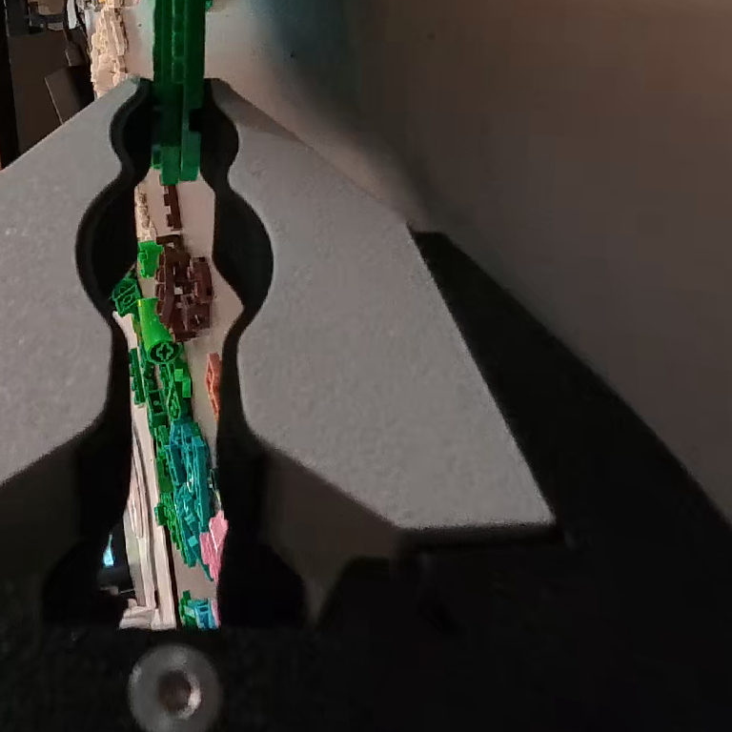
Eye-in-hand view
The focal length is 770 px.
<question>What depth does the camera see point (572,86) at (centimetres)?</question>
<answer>8 centimetres</answer>
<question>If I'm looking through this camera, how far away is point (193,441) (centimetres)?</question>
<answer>30 centimetres</answer>
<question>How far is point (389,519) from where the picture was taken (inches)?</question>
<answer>3 inches</answer>
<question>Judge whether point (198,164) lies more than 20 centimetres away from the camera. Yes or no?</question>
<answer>no</answer>
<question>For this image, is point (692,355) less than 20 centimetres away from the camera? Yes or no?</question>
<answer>yes</answer>
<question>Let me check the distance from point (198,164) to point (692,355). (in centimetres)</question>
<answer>8 centimetres</answer>
